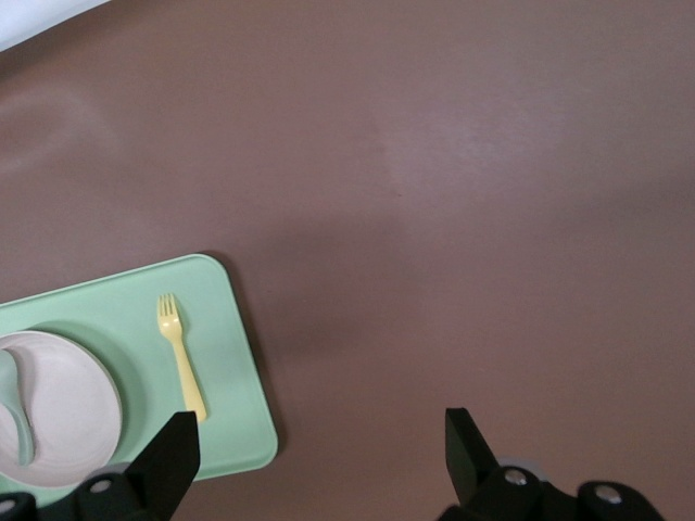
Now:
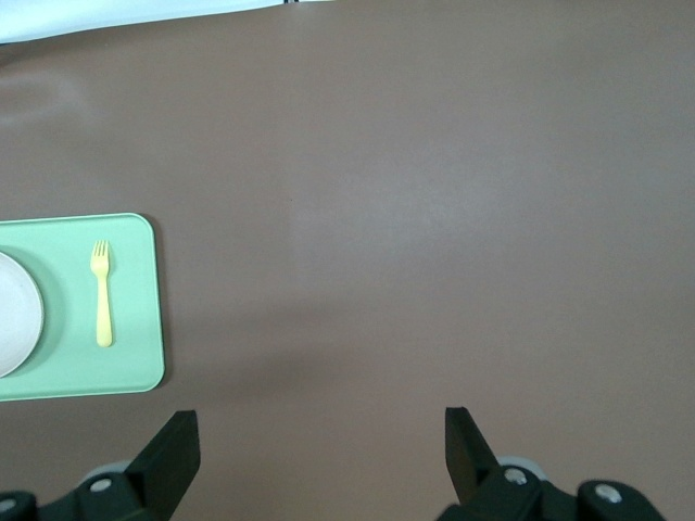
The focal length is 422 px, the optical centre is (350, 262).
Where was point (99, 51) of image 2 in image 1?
[102, 42]
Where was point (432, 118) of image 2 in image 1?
[589, 38]
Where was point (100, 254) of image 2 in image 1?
[167, 312]
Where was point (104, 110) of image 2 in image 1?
[128, 122]
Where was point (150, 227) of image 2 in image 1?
[221, 267]
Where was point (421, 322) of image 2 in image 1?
[602, 330]
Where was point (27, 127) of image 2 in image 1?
[40, 166]
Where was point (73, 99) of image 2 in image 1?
[85, 116]
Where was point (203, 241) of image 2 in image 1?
[293, 272]
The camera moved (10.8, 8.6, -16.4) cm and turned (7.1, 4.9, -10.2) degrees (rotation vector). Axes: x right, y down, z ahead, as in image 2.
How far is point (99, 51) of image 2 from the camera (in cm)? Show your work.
In image 1: (102, 42)
Lens distortion: small
Without the rotation = (102, 42) rotated by (-7.1, -4.9, 10.2) degrees = (107, 53)
Parallax in x = 107 - 99 = 8 px, too small to triangulate
Estimated depth ~ 61.5 cm
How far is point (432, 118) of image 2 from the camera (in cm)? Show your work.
In image 1: (589, 38)
Lens distortion: small
Without the rotation = (589, 38) rotated by (-7.1, -4.9, 10.2) degrees = (561, 147)
Parallax in x = 561 - 432 = 129 px
Pixels from centre = 561 - 350 = 211 px
Depth = (focal length * move right - pixels from centre * move ahead) / parallax = (422 * 10.8 - 211 * (-16.4)) / 129 = (4557.6 - (-3460.4)) / 129 = 8018 / 129 = 62.2 cm
